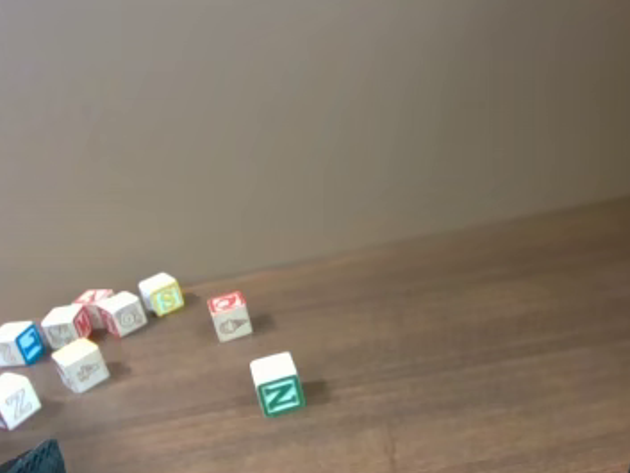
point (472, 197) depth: 24.9 inches
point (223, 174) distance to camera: 23.6 inches
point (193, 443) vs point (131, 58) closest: point (193, 443)
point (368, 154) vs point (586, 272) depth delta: 3.9 inches
